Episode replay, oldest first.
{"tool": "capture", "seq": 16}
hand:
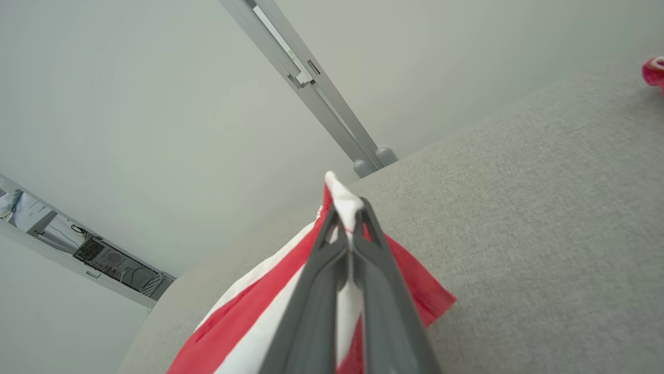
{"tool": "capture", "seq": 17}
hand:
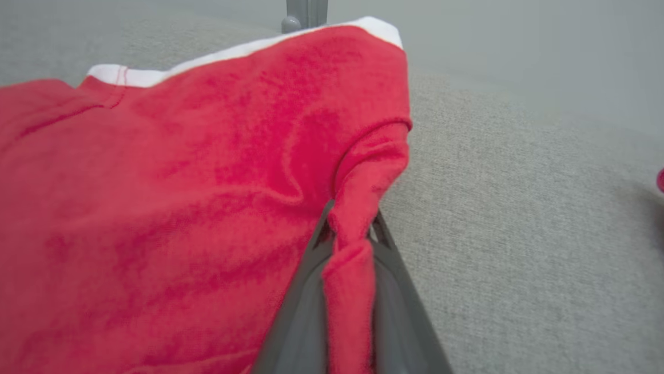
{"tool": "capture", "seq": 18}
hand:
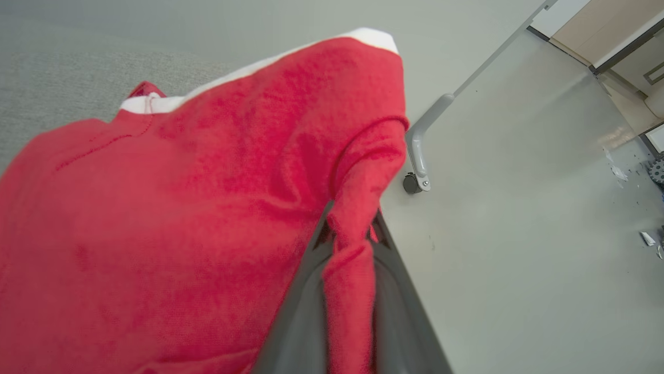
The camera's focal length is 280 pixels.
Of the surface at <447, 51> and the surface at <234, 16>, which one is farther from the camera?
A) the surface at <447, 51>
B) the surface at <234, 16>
A
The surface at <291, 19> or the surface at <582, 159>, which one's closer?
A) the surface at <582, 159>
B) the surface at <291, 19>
B
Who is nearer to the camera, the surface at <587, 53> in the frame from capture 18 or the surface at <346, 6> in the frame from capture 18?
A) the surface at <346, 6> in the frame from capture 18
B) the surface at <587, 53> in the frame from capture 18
A
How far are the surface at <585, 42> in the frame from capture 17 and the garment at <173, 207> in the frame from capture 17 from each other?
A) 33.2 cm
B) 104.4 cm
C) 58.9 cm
C
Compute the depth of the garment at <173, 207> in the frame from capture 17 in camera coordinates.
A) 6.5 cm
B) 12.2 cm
B
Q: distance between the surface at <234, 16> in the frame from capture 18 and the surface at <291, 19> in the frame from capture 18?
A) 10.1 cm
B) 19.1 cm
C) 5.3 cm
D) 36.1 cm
A
